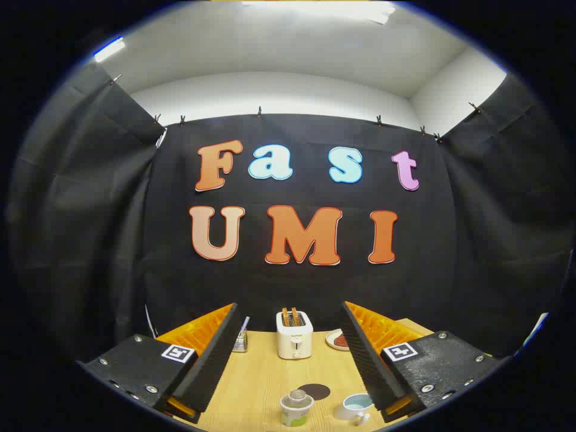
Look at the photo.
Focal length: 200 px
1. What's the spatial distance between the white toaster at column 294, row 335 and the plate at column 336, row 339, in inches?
They're about 10 inches apart.
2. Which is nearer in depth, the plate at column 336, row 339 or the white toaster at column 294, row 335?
The white toaster, by the look of it.
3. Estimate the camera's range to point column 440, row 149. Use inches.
It's roughly 43 inches from the lens.
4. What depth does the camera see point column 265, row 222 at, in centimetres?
The camera is 87 centimetres from point column 265, row 222.
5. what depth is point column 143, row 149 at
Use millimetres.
874 millimetres from the camera.
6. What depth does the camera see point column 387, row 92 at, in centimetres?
Roughly 159 centimetres.
